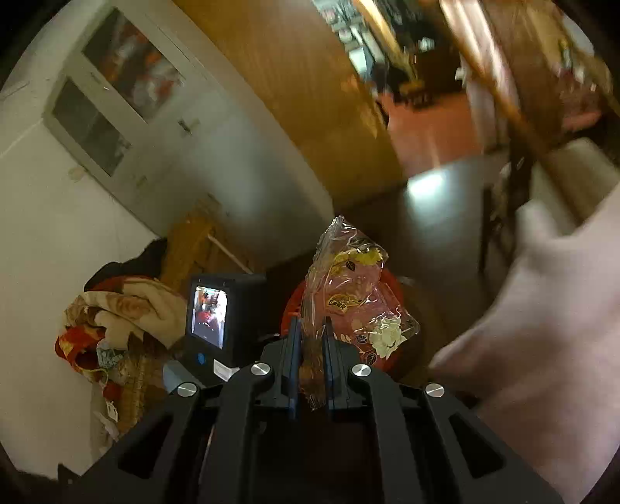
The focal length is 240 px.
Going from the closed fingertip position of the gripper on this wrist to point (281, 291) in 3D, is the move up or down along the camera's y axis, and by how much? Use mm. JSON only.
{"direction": "down", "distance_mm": 123}

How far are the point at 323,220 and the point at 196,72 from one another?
102.8cm

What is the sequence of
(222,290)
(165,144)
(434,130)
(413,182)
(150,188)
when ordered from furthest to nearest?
(434,130) → (413,182) → (150,188) → (165,144) → (222,290)

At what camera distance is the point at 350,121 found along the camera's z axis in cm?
115.1

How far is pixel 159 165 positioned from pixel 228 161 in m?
0.408

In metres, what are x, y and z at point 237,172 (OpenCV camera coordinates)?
(-0.363, -0.444, 1.079)

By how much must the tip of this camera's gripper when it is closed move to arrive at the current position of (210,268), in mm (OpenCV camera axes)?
(-467, -10, 912)

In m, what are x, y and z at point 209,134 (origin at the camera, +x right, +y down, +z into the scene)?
(-0.466, -0.590, 0.915)

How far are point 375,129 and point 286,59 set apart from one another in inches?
24.86

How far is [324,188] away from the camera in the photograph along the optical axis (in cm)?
147.1

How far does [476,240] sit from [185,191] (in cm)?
149.4

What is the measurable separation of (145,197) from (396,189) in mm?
1563

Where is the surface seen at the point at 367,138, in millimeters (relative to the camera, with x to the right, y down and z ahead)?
(328, -717, 1224)

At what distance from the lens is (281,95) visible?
41.25 inches

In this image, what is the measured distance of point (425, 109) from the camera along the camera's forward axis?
1.971 meters

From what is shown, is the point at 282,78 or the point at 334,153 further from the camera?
the point at 334,153

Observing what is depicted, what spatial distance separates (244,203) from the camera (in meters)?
1.216

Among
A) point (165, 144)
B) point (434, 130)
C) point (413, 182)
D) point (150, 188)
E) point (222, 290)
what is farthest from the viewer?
point (434, 130)

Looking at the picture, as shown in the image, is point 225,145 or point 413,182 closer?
point 225,145

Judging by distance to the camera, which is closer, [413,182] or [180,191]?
[180,191]

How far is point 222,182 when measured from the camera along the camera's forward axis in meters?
1.114

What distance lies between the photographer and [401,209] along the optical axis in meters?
1.280

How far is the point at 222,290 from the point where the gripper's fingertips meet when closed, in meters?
0.107

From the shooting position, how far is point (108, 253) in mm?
1017

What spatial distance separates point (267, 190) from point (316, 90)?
61.5 cm

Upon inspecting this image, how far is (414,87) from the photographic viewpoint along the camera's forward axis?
7.118 ft

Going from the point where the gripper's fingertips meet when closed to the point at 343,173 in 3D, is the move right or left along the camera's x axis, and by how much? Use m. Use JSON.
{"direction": "right", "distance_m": 0.198}
